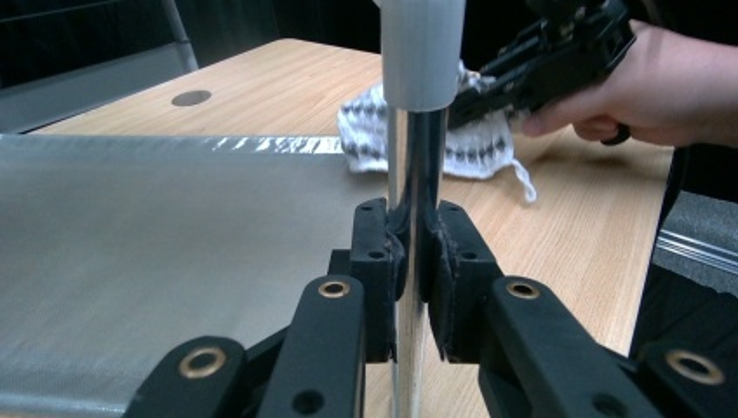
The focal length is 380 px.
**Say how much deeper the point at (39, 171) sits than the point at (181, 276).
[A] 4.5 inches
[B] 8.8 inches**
A

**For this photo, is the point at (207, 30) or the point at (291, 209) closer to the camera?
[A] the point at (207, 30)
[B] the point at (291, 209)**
B

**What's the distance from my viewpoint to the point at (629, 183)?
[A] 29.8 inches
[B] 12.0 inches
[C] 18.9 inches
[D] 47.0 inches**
B

